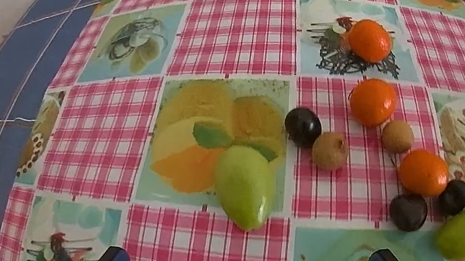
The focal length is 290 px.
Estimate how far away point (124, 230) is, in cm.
20.0
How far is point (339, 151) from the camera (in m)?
0.182
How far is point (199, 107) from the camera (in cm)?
23.5
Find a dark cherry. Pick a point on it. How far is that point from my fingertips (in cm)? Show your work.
Where the fingertips would meet: pixel (246, 239), depth: about 13.1 cm
Dark cherry: pixel (302, 122), depth: about 19.2 cm
Forward = object depth - fingertip depth = 19.2 - 13.1 = 6.1 cm
Right of the fingertips: about 3.8 cm
Down from the fingertips: about -6.4 cm
Total distance = sqrt(forward^2 + right^2 + down^2) = sqrt(6.1^2 + 3.8^2 + (-6.4)^2) = 9.6 cm
